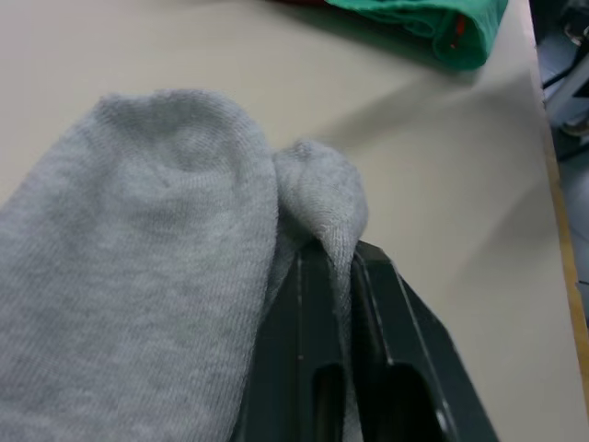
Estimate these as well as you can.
Which has the larger depth value, the spot at pixel (370, 47) or the spot at pixel (223, 300)?
The spot at pixel (370, 47).
Checking: how far is the spot at pixel (497, 83) from my camera right now?
About 20.1 cm from the camera.
What's the length of the vector from the spot at pixel (497, 83) to the spot at pixel (370, 47)?
Roughly 7.4 cm.
From the camera, how far is the spot at pixel (121, 215)?
That's 9.4 cm.
Estimate depth: the spot at pixel (476, 243).
The spot at pixel (476, 243) sits about 13.4 cm away.
How far does the camera sit from the spot at pixel (227, 217)?
9.2 cm from the camera.
